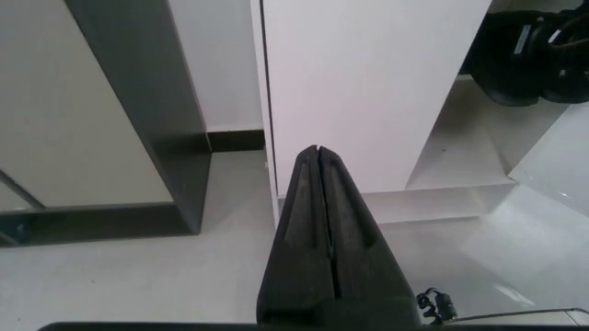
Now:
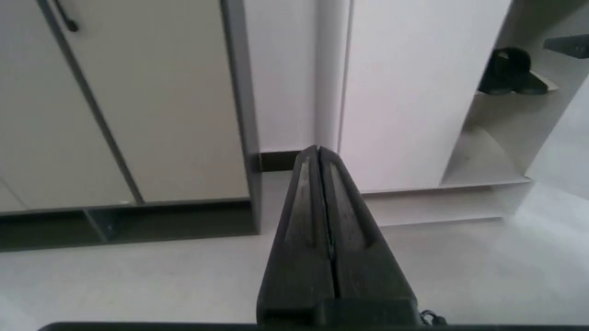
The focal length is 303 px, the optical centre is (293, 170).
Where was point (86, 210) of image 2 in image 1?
out of view
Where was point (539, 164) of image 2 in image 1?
[528, 166]
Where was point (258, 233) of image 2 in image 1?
[195, 233]
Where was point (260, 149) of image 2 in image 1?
[206, 128]
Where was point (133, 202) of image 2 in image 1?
[31, 208]
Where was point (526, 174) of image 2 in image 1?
[510, 174]
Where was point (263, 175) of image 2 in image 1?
[213, 156]
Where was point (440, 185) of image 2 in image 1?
[406, 187]
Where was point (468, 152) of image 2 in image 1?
[448, 142]
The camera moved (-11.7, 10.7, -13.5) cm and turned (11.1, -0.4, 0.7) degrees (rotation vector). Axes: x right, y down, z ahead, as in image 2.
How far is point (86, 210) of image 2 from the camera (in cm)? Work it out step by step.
Same point in image 1: out of view, so can't triangulate
Depth ≈ 65.3 cm
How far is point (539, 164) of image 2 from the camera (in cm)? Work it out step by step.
Same point in image 1: (528, 166)
Lens distortion: small
With the camera's turn undone = (528, 166) rotated by (-11.1, 0.4, -0.7) degrees = (535, 222)
Shift in y = 222 - 164 = 58 px
Pixels from centre = 222 - 170 = 52 px
Depth = (focal length × move down - pixels from centre × move ahead) / shift = (303 × 10.7 - 52 × (-13.5)) / 58 = (3242.1 - (-702)) / 58 = 3944.1 / 58 = 68.0 cm
